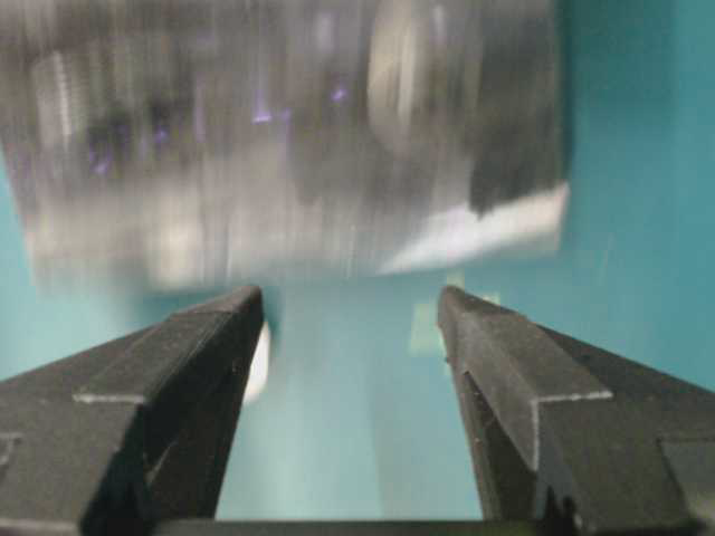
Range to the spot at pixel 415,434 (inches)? Around 9.7 inches.
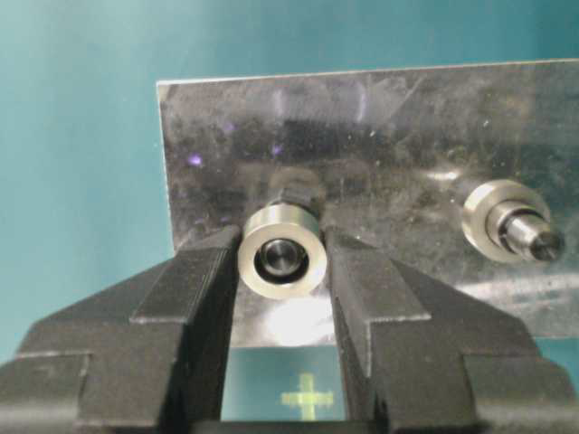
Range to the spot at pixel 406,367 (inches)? Around 3.1 inches.
